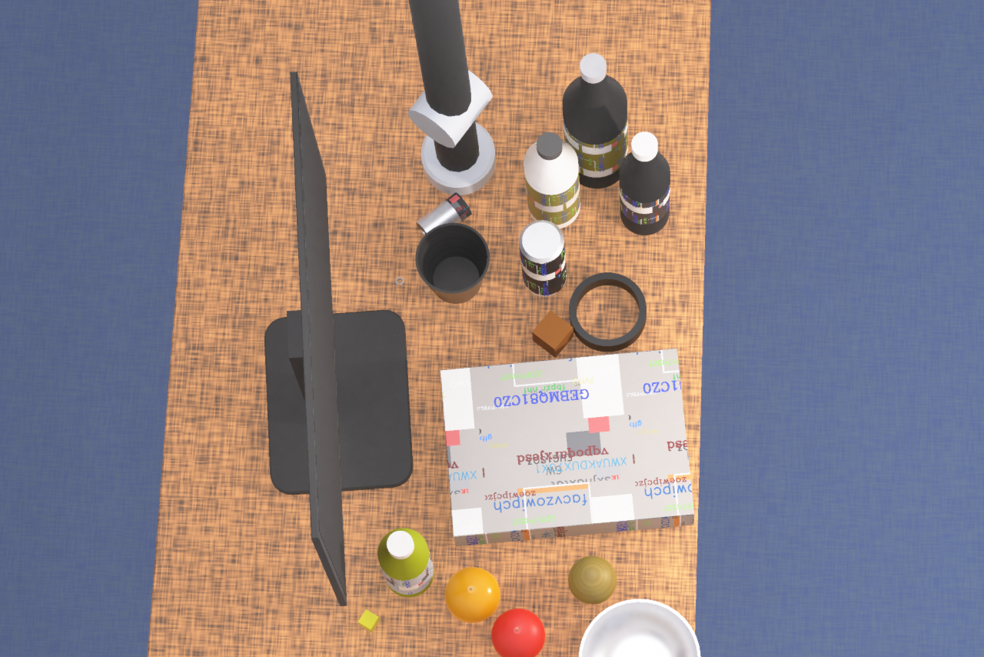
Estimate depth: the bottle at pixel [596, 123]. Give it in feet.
11.9 ft
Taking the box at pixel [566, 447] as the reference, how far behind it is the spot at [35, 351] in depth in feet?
2.8 ft
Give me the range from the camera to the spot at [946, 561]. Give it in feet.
14.3 ft
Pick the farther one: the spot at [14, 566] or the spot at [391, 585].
The spot at [14, 566]
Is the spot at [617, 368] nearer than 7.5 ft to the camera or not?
No
